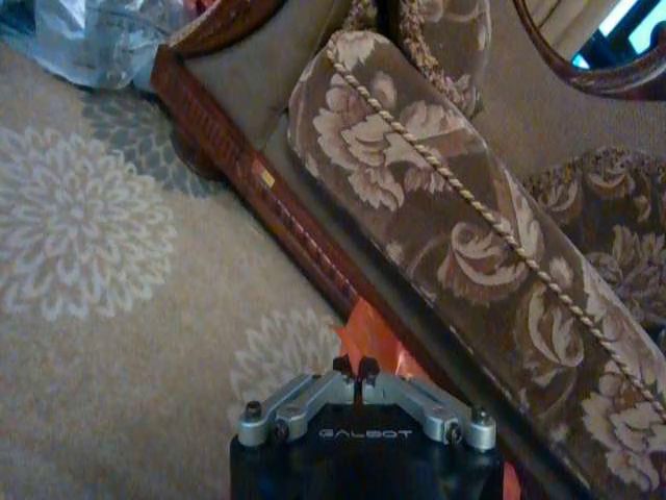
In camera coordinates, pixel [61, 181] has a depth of 60.2 cm.
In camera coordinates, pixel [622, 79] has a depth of 125.4 cm.
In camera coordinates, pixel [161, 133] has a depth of 81.7 cm.
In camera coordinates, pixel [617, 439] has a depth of 60.1 cm.
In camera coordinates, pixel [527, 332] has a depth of 59.3 cm.
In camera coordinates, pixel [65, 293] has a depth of 51.9 cm.
